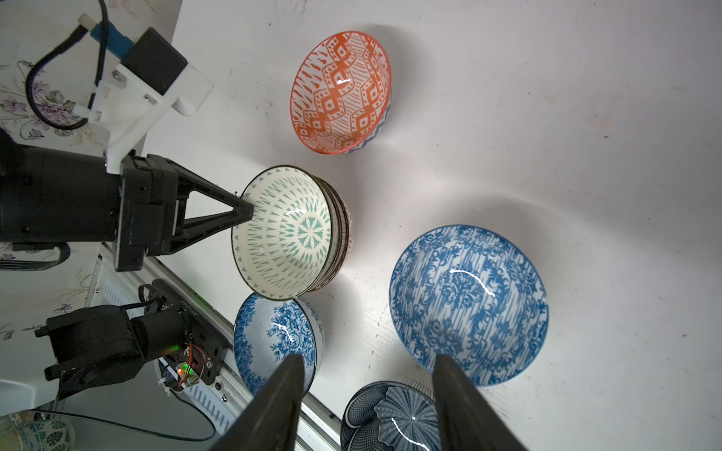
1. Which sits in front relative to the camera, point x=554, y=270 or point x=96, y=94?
point x=96, y=94
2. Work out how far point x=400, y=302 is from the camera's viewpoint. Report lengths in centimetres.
23.0
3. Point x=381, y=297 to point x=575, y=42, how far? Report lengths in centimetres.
29.0
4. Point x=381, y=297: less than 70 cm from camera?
yes
